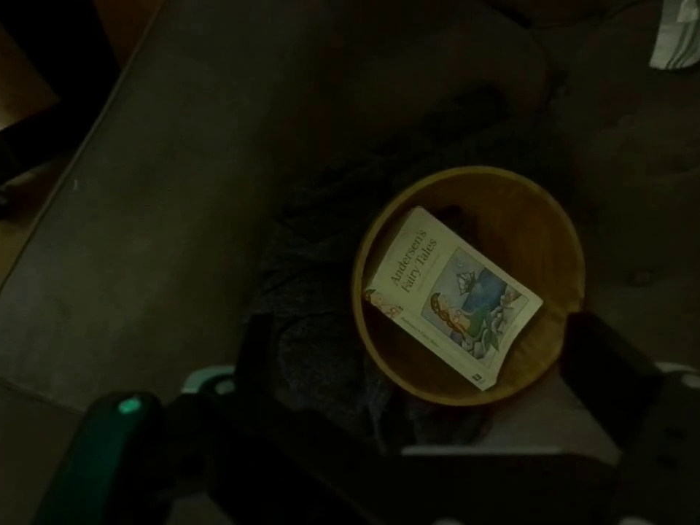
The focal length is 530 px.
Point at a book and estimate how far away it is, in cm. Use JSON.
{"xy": [454, 300], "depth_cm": 64.5}
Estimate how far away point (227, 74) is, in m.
0.724
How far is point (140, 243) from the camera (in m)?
0.701
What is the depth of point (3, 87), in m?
1.039
